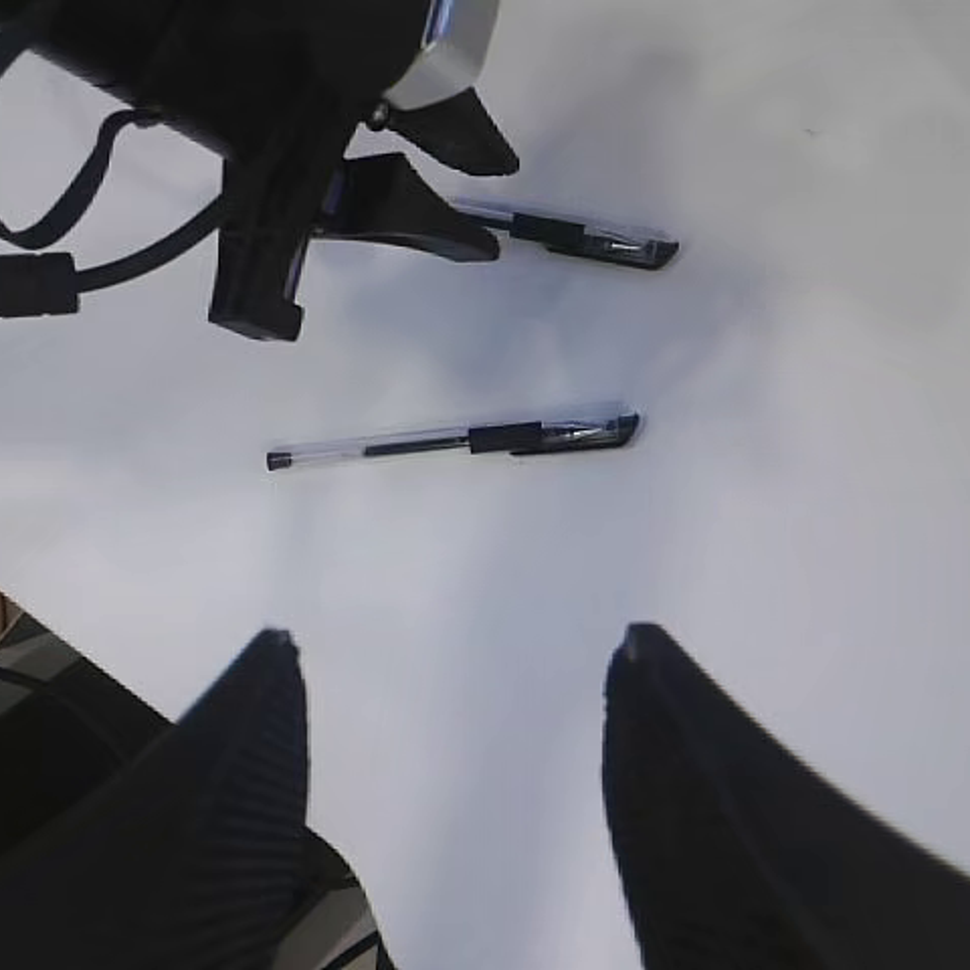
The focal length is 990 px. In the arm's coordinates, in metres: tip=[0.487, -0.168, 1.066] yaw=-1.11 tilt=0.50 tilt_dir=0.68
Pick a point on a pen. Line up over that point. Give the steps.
Pen: pixel (597, 433)
Where the gripper would land: (518, 551)
Error right in the picture ~ 0.032 m
Error up in the picture ~ 0.047 m
Picture right, in the arm's axes = (cos(yaw), sin(yaw)) = (cos(-1.11), sin(-1.11)) = (0.445, -0.896)
Picture up, in the arm's axes = (-sin(yaw), cos(yaw)) = (0.896, 0.445)
Move = error right * picture right + error up * picture up = 0.032 * (0.445, -0.896) + 0.047 * (0.896, 0.445) = (0.056, -0.008) m
New position = tip + move = (0.487, -0.168) + (0.056, -0.008) = (0.543, -0.176) m
Length of the move = sqrt(0.056**2 + (-0.008)**2) = 0.057 m
Lined up to begin with (within 0.02 m)? 0.057 >= 0.02, so no
